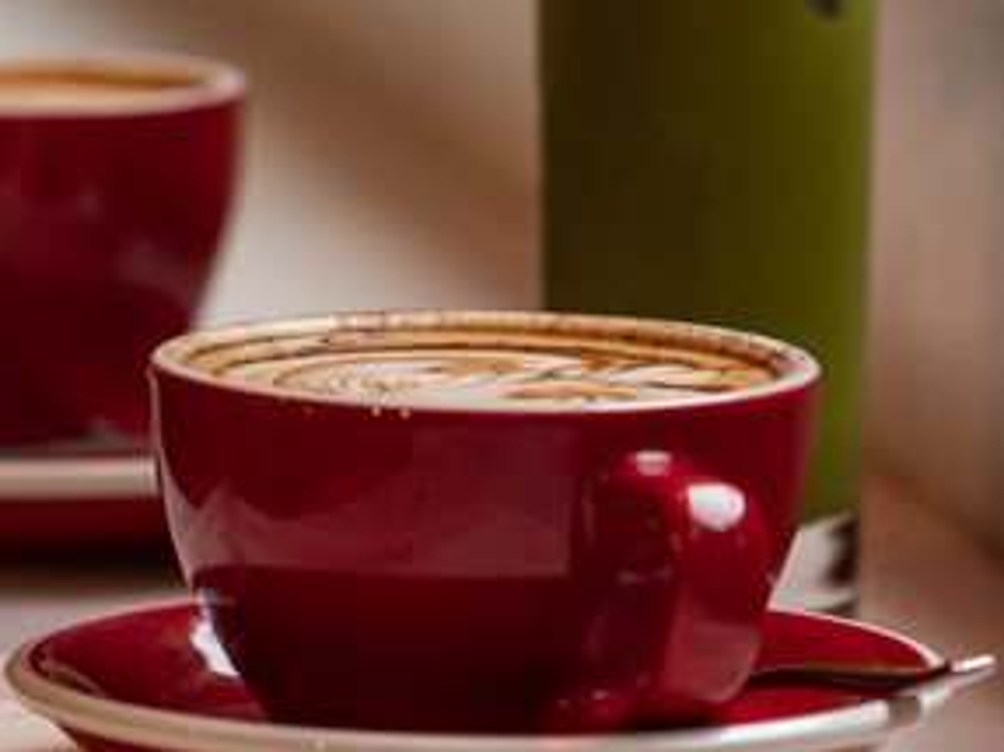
The scene depth at the red coffee cup @ (484, 515) is 1.01 m.
The scene depth at pixel (204, 487) is 1.03 m.
The scene depth at pixel (33, 428) is 1.30 m.
The scene depth at pixel (939, 166) is 1.32 m.
The scene depth at pixel (792, 676) is 1.04 m.
